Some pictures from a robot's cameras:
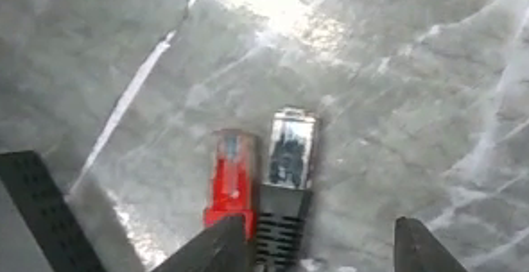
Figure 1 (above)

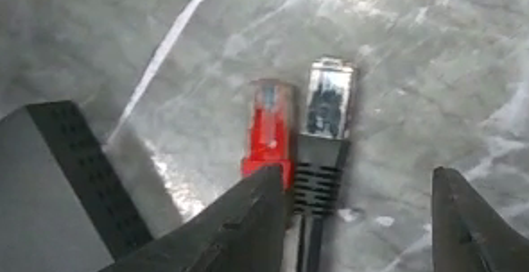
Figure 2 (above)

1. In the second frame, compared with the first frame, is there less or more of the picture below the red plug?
More.
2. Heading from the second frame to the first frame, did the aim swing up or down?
Up.
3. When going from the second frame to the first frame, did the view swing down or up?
Up.
